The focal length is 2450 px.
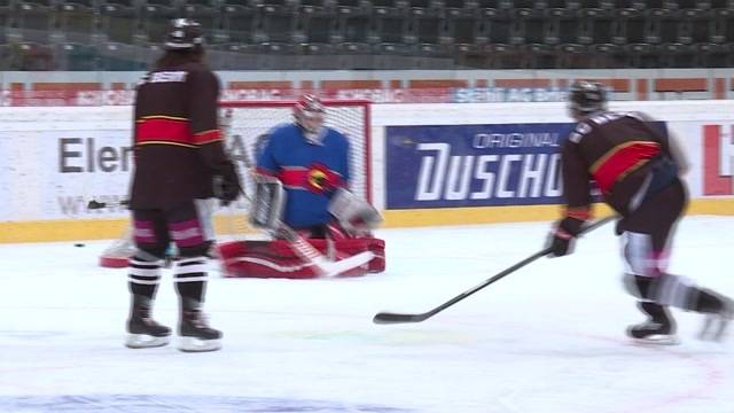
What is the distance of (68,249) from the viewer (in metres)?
16.8

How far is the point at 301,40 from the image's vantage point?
90.1 feet

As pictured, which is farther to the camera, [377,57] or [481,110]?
[377,57]

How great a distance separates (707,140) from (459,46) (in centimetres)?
745

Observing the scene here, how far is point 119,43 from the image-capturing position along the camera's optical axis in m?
24.6

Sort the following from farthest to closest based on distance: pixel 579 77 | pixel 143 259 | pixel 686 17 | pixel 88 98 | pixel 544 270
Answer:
pixel 686 17 → pixel 579 77 → pixel 88 98 → pixel 544 270 → pixel 143 259

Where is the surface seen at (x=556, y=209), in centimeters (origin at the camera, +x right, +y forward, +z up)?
(162, 2087, -2)

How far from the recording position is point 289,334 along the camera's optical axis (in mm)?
9758

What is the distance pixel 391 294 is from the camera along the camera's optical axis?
40.7 feet

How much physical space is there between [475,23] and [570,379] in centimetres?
2260

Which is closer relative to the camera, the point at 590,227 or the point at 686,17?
the point at 590,227

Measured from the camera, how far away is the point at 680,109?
21859 mm

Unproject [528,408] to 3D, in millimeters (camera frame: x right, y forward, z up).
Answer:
(459, 6984, -576)

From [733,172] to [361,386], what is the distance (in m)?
14.4

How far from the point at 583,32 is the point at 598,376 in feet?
77.1

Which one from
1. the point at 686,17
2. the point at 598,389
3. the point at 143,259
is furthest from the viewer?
the point at 686,17

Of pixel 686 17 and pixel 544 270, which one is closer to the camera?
pixel 544 270

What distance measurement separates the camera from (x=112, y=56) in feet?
74.7

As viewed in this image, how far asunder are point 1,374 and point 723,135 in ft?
47.2

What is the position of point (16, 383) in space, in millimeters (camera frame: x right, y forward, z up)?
(-1102, 7711, -557)

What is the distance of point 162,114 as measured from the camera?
8.59 m

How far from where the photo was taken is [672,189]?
8.88 meters

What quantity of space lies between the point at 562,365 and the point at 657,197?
2.69ft
